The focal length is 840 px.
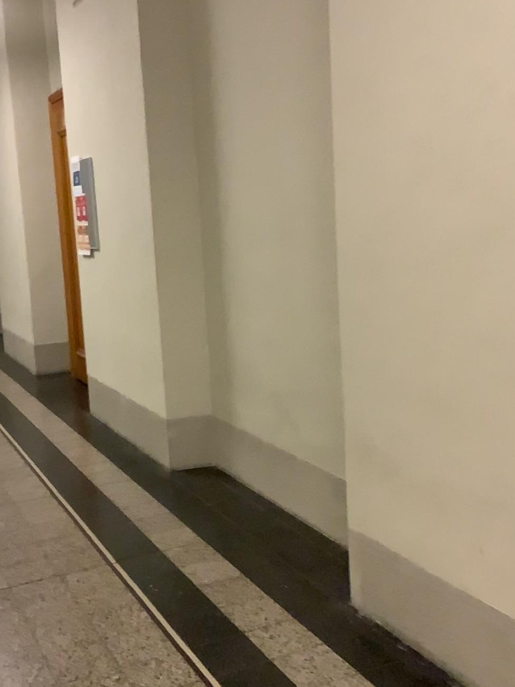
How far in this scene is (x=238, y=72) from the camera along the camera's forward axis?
402 cm

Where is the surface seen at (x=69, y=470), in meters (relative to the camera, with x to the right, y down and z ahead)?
(-1.08, 0.73, 4.79)

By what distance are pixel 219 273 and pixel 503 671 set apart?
2.59 meters

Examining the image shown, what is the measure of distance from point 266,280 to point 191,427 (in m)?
1.11

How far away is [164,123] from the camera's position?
14.7ft

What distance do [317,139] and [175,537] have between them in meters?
1.83

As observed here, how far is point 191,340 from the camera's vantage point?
4.62 m

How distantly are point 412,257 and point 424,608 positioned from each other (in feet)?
3.61

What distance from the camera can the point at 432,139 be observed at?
239 cm

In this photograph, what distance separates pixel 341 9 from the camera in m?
2.69

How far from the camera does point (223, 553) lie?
3.57 meters

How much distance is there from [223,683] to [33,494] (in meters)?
2.08

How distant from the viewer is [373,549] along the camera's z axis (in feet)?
9.63

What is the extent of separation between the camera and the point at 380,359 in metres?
2.77

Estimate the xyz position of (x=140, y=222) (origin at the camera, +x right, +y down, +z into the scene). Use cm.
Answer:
(-66, -69, 471)

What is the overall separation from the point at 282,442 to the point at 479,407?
1760mm

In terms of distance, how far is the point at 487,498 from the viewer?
237 centimetres

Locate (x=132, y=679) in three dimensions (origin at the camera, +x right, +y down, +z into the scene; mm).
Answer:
(-388, 1042, 2624)
